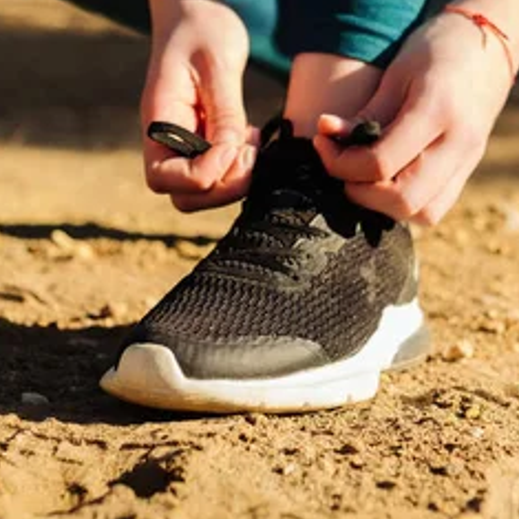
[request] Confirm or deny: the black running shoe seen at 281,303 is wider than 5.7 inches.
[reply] No.
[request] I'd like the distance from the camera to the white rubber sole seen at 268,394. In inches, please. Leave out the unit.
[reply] 35.3
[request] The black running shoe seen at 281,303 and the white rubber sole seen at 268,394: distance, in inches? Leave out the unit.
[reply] 2.0
